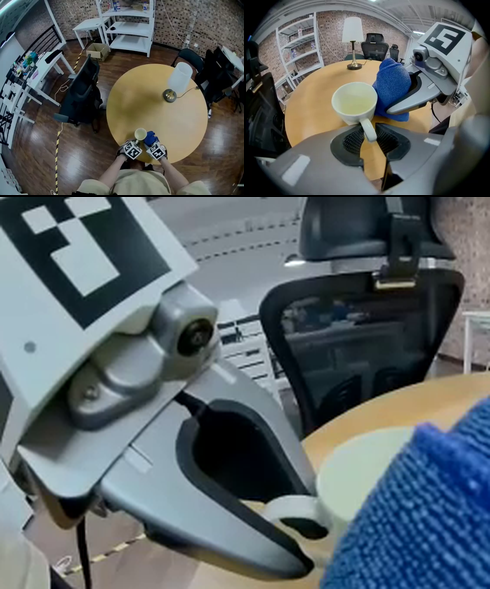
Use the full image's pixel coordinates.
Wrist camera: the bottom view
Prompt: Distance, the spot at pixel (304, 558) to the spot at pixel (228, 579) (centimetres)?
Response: 10.9 cm

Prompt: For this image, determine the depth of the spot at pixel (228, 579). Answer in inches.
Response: 7.2 in

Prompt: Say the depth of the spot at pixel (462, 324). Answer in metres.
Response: 2.534 m

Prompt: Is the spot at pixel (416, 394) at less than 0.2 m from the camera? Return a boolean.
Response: false

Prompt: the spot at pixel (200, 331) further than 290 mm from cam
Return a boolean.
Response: false

